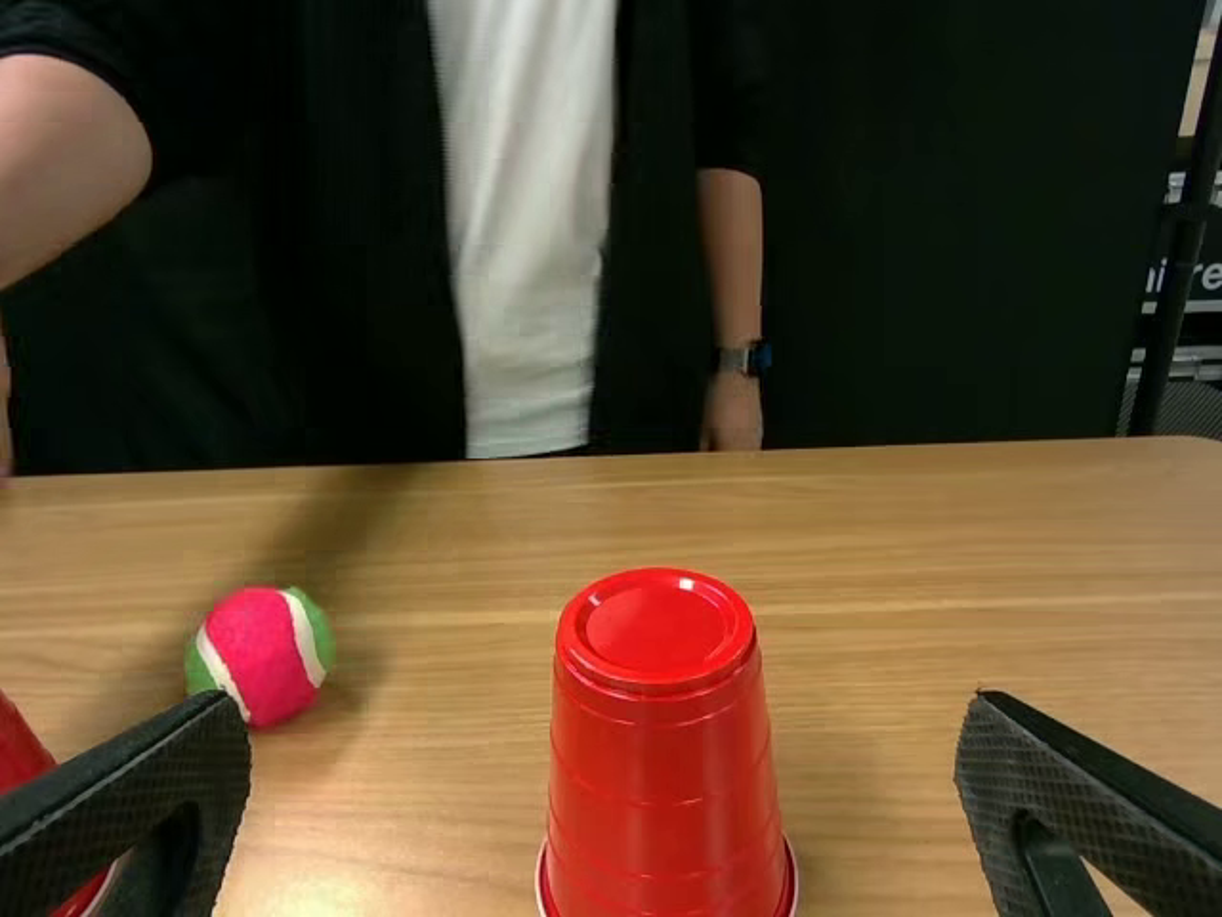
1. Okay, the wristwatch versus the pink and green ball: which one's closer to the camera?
The pink and green ball
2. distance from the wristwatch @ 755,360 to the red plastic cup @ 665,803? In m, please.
About 0.507 metres
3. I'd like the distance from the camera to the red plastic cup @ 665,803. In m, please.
About 0.220 metres
